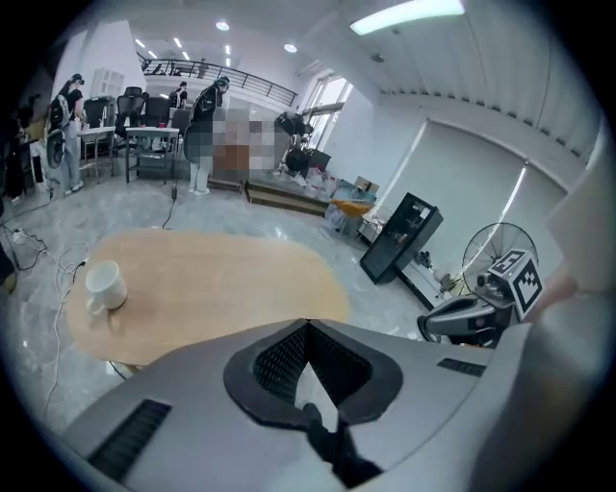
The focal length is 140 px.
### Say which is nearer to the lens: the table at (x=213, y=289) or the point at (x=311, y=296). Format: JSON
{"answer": "table at (x=213, y=289)"}

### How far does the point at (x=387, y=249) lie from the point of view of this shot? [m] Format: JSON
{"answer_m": 1.582}

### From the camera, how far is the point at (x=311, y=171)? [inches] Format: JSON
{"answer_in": 122.4}

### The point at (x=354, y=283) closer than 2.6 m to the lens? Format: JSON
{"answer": true}

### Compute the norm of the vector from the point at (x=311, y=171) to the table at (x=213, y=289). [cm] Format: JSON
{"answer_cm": 325.4}

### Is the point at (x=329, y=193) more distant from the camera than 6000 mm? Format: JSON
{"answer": false}

